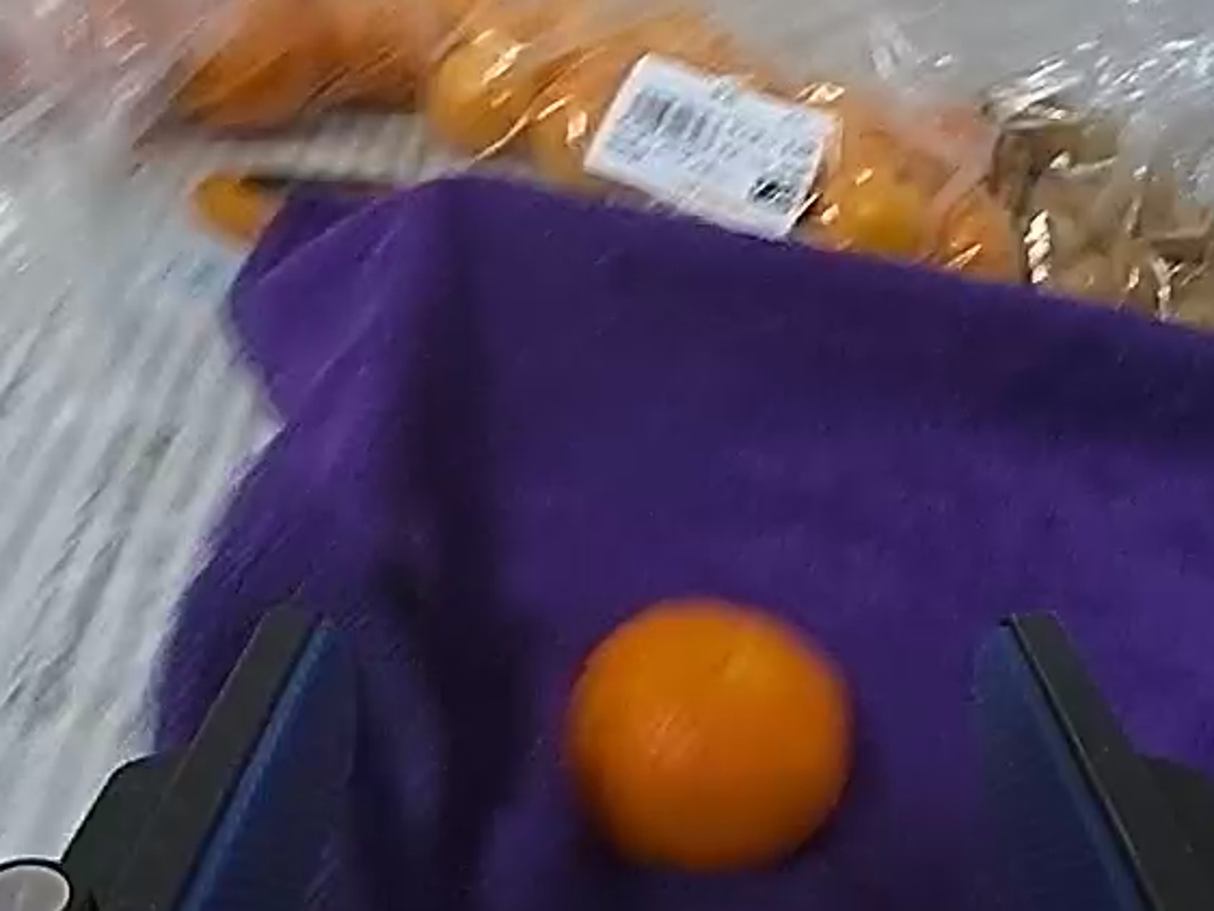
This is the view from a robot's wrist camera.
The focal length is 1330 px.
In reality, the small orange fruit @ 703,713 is 40 mm wide.
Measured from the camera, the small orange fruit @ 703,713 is 175 mm away.
